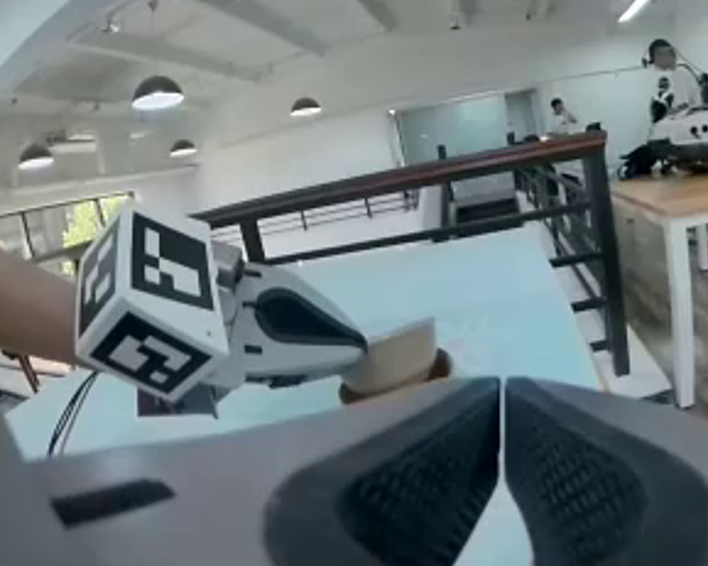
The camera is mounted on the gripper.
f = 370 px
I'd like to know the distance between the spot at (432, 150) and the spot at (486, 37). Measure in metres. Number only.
2.07
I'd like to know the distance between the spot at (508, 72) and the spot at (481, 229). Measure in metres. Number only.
5.10
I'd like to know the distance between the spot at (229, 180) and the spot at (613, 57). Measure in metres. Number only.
6.84
